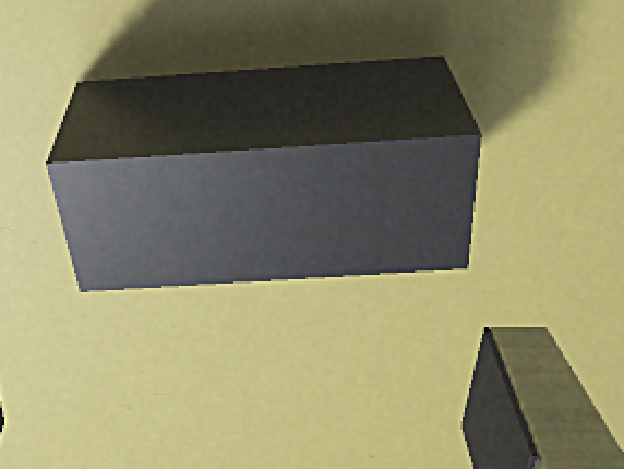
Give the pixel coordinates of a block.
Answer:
(267, 175)

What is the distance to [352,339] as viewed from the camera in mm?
222

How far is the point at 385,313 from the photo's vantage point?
21.6 cm

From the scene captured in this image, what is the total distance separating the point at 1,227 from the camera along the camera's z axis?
0.188 m

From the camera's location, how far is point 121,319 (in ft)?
0.694

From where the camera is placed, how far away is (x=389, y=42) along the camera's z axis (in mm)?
164

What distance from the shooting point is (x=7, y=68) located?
6.32 inches

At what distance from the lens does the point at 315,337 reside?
221 mm

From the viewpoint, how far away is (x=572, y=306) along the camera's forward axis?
0.719ft
